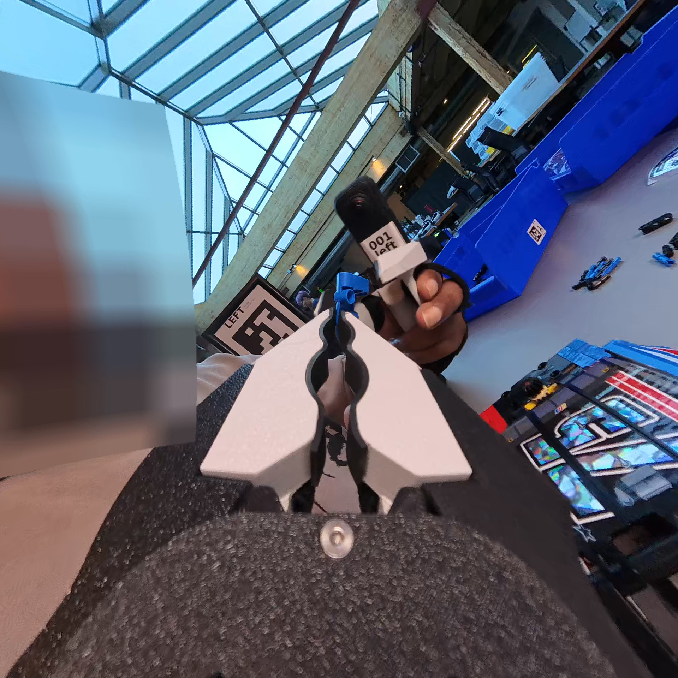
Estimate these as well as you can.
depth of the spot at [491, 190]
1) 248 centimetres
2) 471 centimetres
2)
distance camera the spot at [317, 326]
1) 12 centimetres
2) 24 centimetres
1)
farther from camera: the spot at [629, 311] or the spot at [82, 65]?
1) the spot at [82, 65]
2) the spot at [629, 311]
1)
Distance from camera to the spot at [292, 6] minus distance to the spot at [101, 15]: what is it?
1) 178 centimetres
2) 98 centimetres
2)
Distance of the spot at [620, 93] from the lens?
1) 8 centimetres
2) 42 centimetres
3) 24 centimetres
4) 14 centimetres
2)
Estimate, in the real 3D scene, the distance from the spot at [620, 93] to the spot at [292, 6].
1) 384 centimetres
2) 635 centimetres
2)
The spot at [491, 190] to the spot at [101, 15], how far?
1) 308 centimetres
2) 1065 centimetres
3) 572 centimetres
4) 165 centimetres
3)
